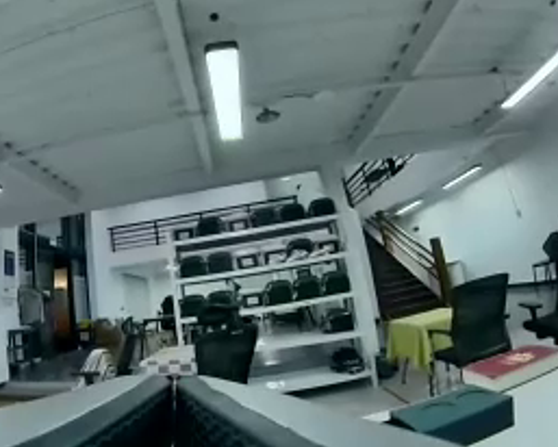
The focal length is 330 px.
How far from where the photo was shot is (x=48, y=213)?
3804 millimetres

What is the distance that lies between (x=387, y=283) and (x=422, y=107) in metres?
2.889

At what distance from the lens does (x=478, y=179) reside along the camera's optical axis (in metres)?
5.285

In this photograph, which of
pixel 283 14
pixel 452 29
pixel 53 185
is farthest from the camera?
pixel 53 185

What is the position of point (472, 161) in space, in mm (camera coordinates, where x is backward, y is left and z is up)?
(-5186, -3116, 943)

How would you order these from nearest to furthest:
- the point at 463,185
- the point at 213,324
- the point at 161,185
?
the point at 213,324 < the point at 161,185 < the point at 463,185

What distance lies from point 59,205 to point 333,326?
3.908 metres

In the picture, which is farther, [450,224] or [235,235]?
[450,224]

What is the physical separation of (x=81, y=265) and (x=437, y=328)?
5111 mm

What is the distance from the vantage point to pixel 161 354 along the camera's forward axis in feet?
8.280

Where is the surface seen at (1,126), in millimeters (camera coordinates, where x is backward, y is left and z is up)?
(-2200, 2474, 918)

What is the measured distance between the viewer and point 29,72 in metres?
1.787

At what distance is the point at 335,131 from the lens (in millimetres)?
4235

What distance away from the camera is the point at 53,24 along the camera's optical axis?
1515mm

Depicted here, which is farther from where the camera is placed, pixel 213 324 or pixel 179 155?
pixel 179 155

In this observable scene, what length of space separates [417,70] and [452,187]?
3.293 metres

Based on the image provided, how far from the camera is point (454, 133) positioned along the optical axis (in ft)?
15.711

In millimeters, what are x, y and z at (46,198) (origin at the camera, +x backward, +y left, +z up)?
(-3777, 3197, 353)

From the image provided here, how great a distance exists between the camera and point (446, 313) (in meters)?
3.180

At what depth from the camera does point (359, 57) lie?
283.7 cm

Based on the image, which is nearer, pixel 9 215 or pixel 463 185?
pixel 9 215

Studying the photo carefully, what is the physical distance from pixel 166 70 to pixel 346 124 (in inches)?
97.22

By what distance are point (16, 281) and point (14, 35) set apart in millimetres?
4210
